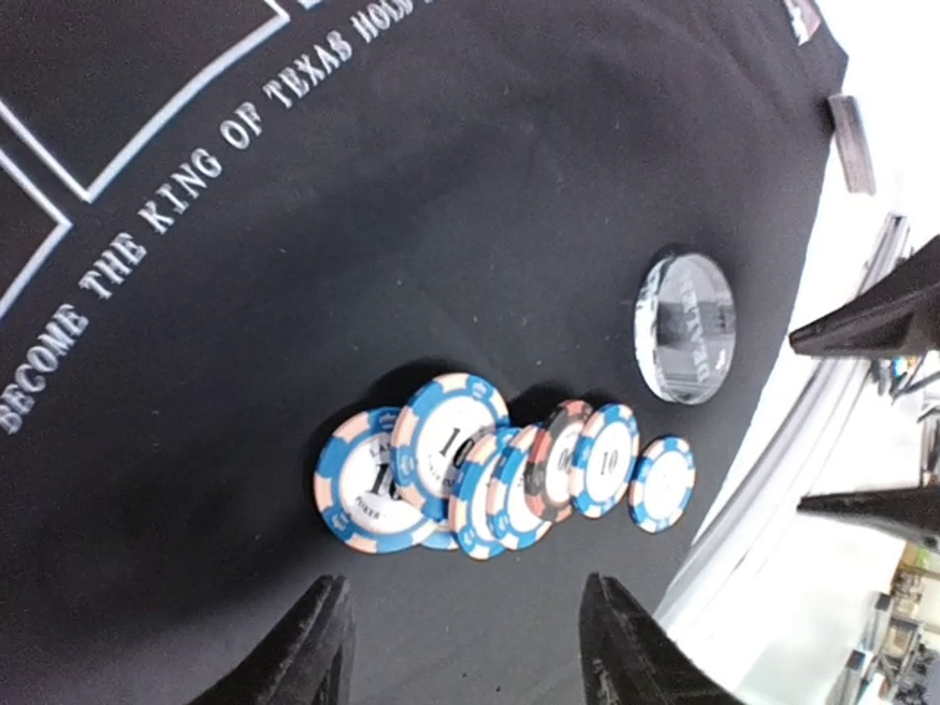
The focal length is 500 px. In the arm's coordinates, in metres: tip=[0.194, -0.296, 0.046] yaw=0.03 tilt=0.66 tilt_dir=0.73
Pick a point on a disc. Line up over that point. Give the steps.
Disc: at (360, 505)
Where the gripper would land: (395, 536)
Error right in the picture ~ -0.010 m
Error up in the picture ~ 0.010 m
Picture right, in the arm's axes = (cos(yaw), sin(yaw)) = (cos(0.03), sin(0.03)) = (1.000, 0.030)
Picture up, in the arm's axes = (-sin(yaw), cos(yaw)) = (-0.030, 1.000)
Move = error right * picture right + error up * picture up = -0.010 * (1.000, 0.030) + 0.010 * (-0.030, 1.000) = (-0.010, 0.010) m
Target = tip + move = (0.194, -0.296) + (-0.010, 0.010) = (0.184, -0.286) m
Distance to move = sqrt((-0.010)**2 + 0.010**2) = 0.014 m
Lined up before the move (within 0.02 m)? 0.014 < 0.02, so yes
